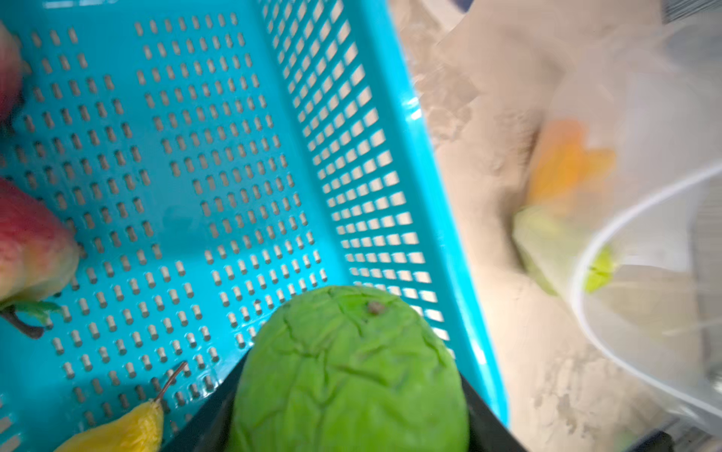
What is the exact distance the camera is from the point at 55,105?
0.509ft

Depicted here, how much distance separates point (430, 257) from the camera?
0.424 ft

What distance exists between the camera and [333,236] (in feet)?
0.672

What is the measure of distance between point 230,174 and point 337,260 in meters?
0.102

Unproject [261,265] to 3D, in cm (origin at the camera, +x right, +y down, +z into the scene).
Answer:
(-6.4, 3.3, 19.1)

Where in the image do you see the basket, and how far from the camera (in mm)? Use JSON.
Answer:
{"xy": [390, 157], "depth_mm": 130}

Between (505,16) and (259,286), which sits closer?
(259,286)

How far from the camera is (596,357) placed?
1.072 ft

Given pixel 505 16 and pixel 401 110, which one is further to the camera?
pixel 505 16

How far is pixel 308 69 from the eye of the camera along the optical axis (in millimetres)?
165

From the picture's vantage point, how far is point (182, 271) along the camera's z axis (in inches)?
6.86

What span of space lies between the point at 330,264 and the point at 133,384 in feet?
0.480

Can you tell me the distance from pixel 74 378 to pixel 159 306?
5.7 cm

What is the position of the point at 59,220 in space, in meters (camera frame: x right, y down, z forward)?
(-0.170, 0.001, 0.149)

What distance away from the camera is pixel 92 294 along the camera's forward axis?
15.7 centimetres

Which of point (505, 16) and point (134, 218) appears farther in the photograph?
point (505, 16)

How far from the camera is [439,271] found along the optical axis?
12.8 centimetres

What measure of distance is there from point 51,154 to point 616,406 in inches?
24.74

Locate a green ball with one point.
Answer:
(352, 371)
